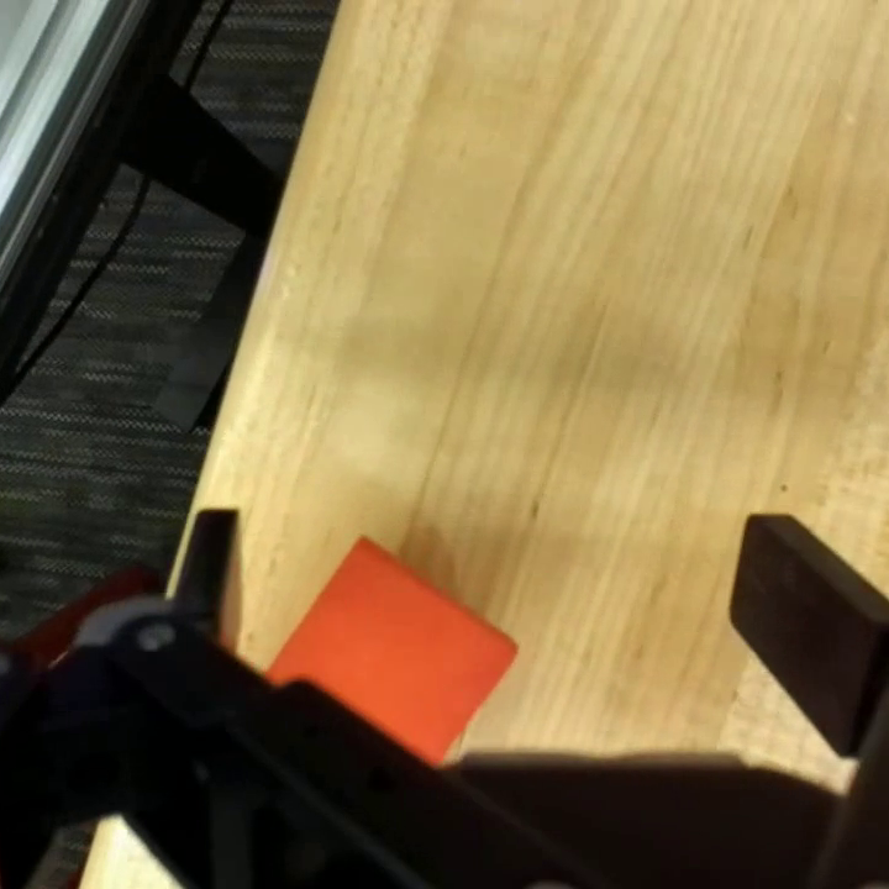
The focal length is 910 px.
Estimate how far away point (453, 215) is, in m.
0.206
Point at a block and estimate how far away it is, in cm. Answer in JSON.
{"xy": [394, 647], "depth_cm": 17.4}
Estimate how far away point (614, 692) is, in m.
0.209
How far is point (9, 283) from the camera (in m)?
0.347
